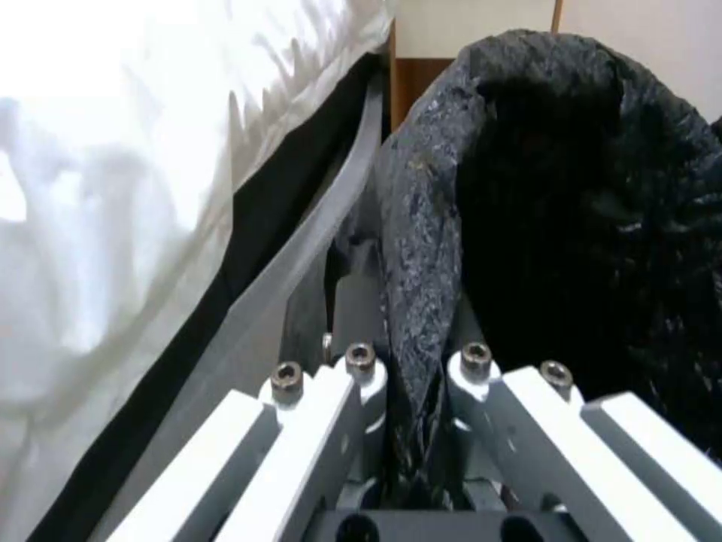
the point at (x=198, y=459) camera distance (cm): 7
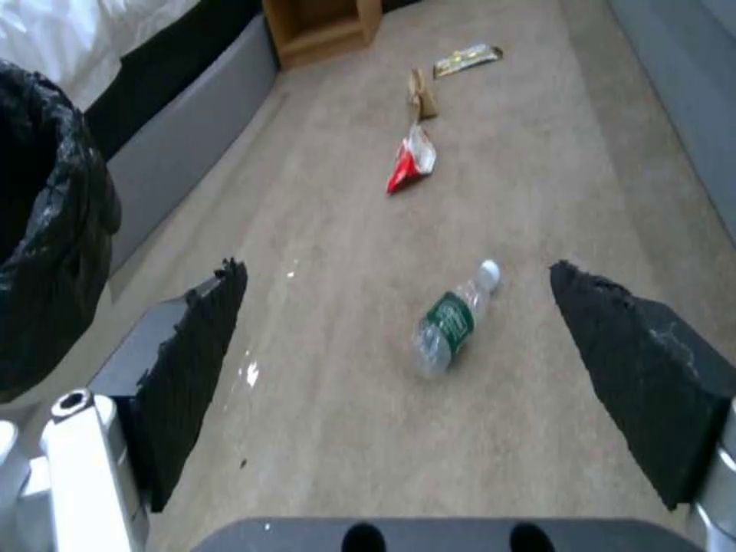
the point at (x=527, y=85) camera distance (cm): 95
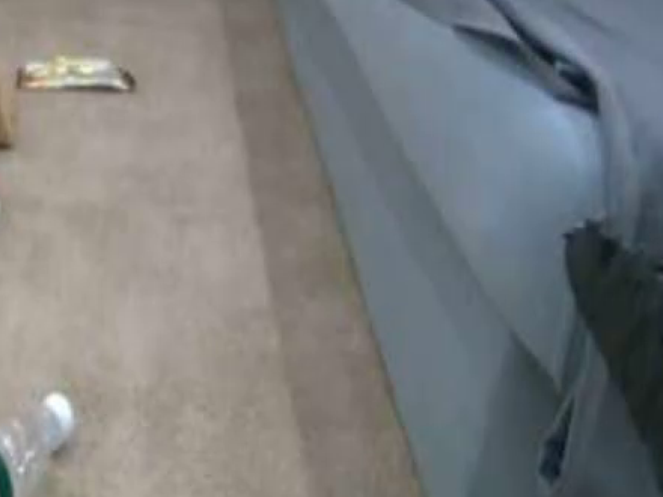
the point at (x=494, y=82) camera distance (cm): 55
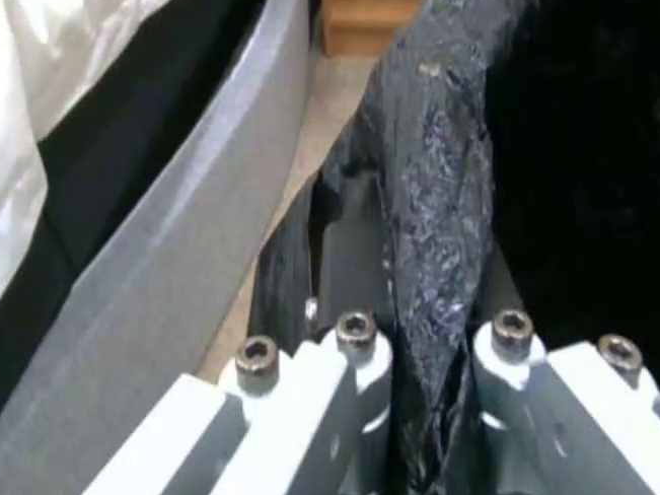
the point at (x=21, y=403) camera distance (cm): 43
